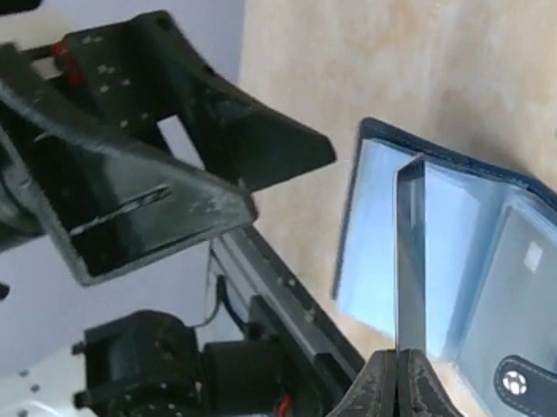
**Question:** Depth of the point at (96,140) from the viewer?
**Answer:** 28.9 cm from the camera.

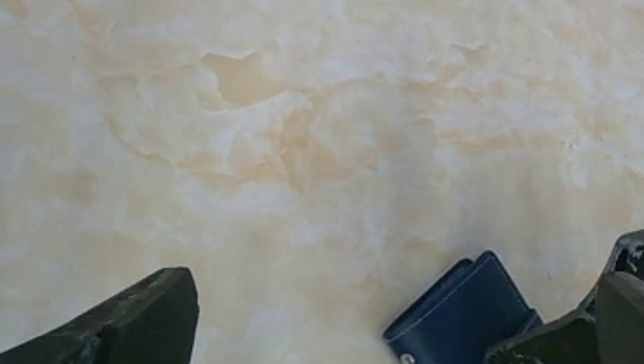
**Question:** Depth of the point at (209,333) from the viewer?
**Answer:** 33.7 cm from the camera.

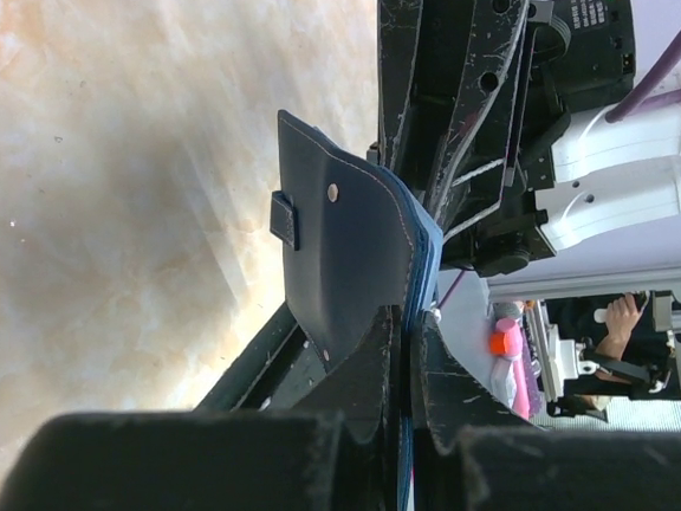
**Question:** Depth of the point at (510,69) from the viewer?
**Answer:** 22.8 cm from the camera.

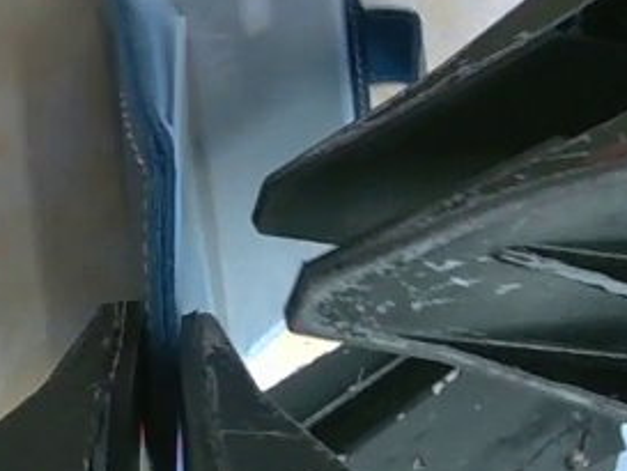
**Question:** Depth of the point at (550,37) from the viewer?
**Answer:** 18.3 cm from the camera.

